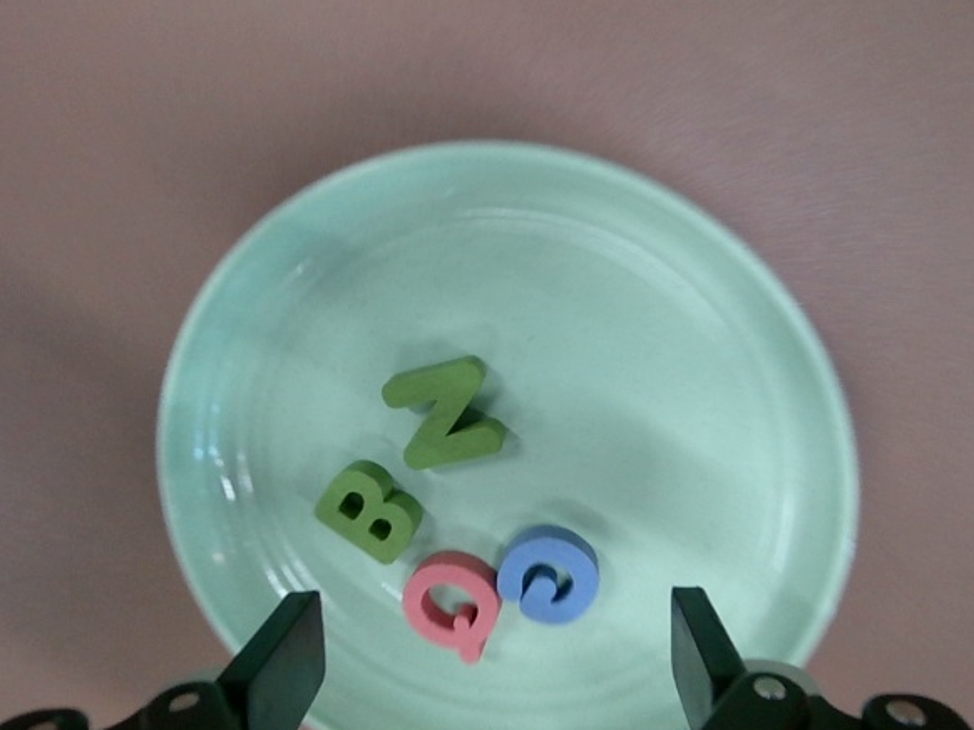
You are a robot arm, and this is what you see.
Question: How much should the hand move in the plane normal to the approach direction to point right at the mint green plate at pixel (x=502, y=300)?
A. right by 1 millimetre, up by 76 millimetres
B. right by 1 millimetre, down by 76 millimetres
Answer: A

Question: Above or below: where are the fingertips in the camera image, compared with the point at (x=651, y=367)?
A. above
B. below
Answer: B

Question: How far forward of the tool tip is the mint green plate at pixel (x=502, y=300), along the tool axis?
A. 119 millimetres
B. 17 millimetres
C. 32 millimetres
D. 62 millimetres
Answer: C

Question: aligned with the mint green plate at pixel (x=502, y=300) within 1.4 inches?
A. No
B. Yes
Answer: A

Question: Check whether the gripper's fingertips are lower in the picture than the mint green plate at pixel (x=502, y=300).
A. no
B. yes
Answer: B

